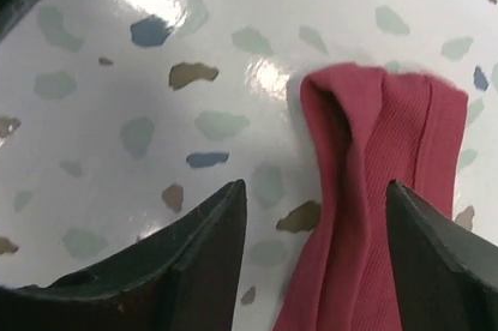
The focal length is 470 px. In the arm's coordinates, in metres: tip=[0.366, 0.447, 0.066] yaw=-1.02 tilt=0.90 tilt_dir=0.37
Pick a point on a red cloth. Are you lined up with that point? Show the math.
Red cloth: pixel (383, 126)
Where the gripper would land if lowered straight down: (291, 180)
Offset right in the image ≈ 0.035 m
Offset up in the image ≈ 0.022 m
Image right, in the arm's axes = (cos(yaw), sin(yaw)) = (cos(-1.02), sin(-1.02)) = (0.523, -0.852)
Image up, in the arm's axes = (-sin(yaw), cos(yaw)) = (0.852, 0.523)
Move = offset right × image right + offset up × image up = 0.035 × (0.523, -0.852) + 0.022 × (0.852, 0.523) = (0.037, -0.018) m
Goal = tip + move = (0.366, 0.447) + (0.037, -0.018) = (0.403, 0.429) m
Length of the move = √(0.037² + (-0.018)²) = 0.041 m
Lined up (within 0.02 m)? 0.041 ≥ 0.02, so no
